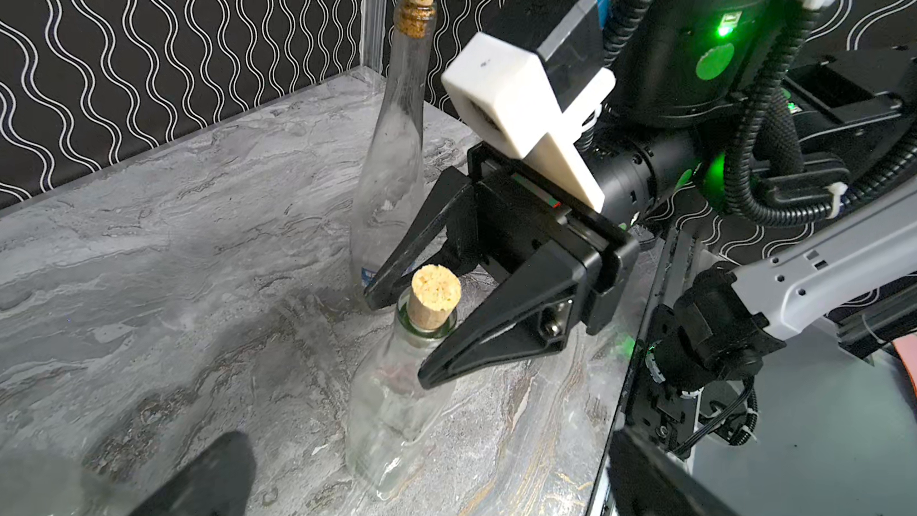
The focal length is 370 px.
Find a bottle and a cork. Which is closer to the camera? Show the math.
Bottle: at (388, 198), depth ≈ 34.0 cm
Cork: at (437, 286), depth ≈ 16.3 cm
Depths: 16.3 < 34.0
Closer: cork
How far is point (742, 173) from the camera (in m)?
0.192
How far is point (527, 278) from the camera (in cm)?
16.1
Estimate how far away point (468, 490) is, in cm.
36.2
